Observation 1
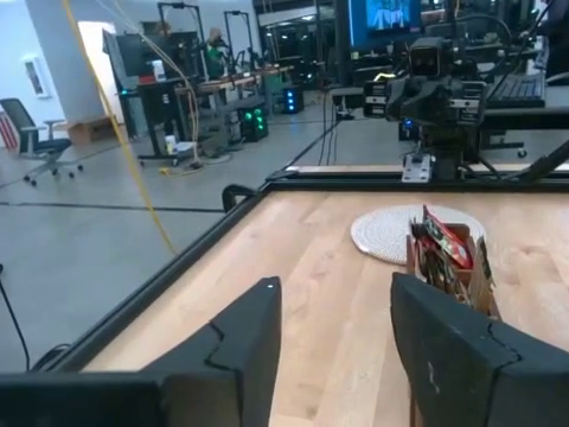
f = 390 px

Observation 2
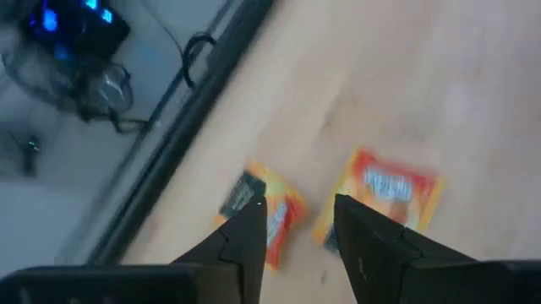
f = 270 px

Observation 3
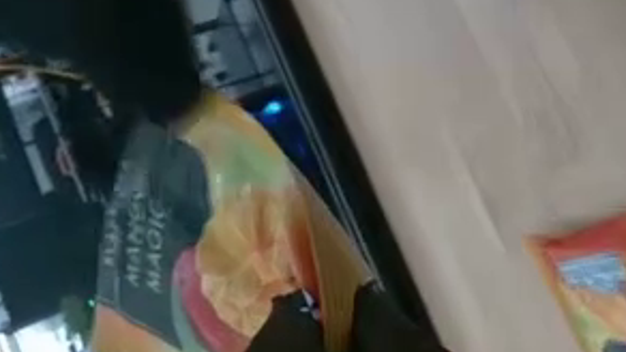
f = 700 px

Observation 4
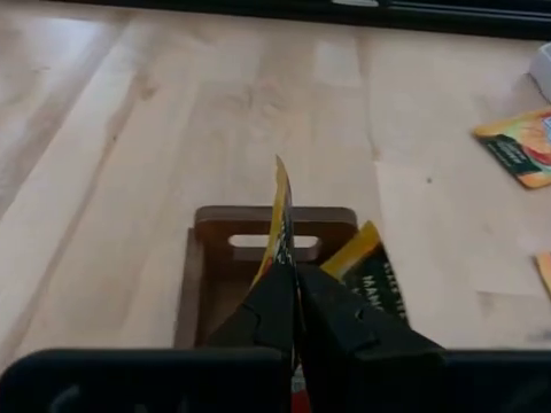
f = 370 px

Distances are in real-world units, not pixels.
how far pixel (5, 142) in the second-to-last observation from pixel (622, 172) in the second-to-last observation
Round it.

283 cm

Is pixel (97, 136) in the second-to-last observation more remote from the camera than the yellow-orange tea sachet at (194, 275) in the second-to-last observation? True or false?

True

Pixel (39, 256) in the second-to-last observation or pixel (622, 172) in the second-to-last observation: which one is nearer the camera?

Pixel (622, 172) in the second-to-last observation

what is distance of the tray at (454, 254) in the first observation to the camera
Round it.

40 cm

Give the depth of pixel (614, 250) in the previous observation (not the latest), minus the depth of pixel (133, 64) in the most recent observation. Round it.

-8 cm

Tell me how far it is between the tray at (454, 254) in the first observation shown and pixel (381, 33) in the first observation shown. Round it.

110 cm

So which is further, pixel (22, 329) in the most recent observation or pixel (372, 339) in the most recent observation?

Pixel (22, 329) in the most recent observation

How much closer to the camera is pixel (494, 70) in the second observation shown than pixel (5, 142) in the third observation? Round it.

253 cm

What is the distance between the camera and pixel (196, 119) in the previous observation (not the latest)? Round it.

12 cm

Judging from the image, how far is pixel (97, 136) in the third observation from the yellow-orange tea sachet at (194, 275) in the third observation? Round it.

294 cm

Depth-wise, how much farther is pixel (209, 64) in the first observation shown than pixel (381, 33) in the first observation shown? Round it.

364 cm

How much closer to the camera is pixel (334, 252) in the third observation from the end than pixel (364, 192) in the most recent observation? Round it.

6 cm

